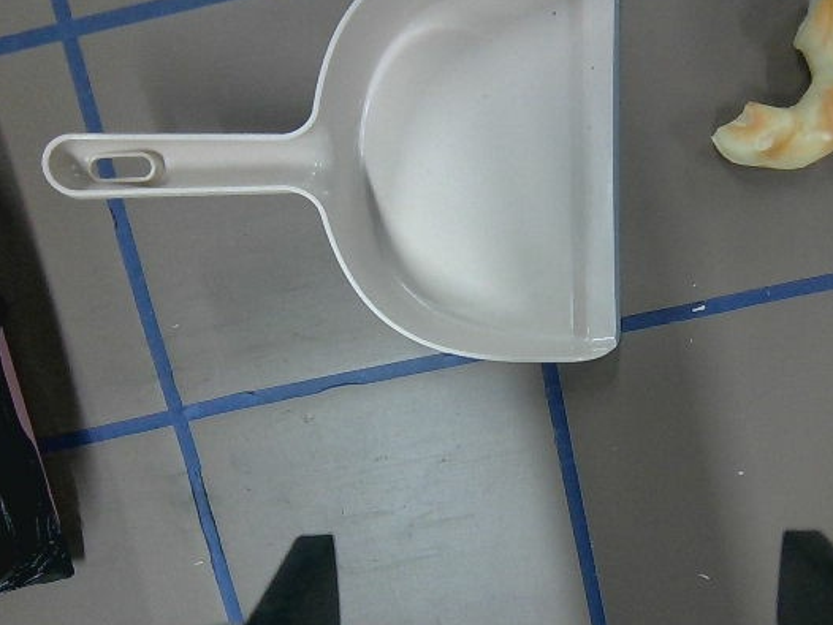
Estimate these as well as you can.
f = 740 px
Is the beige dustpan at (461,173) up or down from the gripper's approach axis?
The gripper should go up.

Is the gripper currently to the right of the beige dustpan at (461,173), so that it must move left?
Yes

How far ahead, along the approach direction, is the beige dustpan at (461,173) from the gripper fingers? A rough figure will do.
31 centimeters or so.

